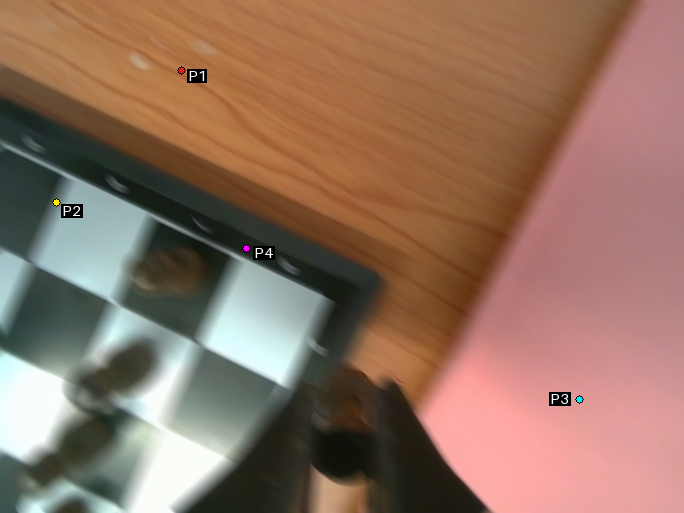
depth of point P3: 14.9 cm
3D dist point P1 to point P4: 7.3 cm
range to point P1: 15.2 cm
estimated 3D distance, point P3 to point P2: 19.4 cm
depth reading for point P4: 13.7 cm
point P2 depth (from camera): 13.9 cm
